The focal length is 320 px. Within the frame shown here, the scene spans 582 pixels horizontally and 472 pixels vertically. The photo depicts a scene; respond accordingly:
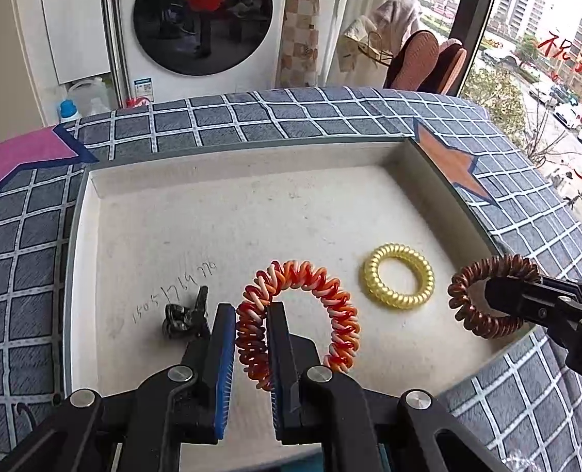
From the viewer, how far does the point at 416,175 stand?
0.286m

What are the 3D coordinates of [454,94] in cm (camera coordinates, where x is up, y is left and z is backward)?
(52.9, -64.1, -101.3)

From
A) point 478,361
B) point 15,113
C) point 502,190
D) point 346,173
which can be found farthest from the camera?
point 15,113

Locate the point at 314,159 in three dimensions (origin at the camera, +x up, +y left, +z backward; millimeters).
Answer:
(66, -22, -272)

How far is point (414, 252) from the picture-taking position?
0.751 ft

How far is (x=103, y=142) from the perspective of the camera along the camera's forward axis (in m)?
0.267

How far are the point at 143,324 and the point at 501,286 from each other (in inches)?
7.91

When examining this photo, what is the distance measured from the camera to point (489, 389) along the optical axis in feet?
0.586

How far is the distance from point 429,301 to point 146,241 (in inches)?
8.16

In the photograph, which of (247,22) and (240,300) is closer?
(240,300)

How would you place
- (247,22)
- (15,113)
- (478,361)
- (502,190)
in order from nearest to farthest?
(478,361) → (502,190) → (15,113) → (247,22)

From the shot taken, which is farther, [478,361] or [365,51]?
[365,51]

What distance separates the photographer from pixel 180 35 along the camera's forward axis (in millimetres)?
897

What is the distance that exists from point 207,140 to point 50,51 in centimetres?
100.8

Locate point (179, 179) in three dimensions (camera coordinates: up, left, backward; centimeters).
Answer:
(4.5, 8.8, -23.8)

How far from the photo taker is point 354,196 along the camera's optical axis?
26.9 centimetres

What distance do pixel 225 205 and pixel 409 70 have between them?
773 mm

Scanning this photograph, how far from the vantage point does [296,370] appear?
0.086 metres

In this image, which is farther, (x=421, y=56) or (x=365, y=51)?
(x=365, y=51)

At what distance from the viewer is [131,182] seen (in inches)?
8.75

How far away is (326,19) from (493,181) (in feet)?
3.917

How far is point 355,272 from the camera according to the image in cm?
22.0

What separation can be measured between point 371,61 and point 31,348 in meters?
1.033
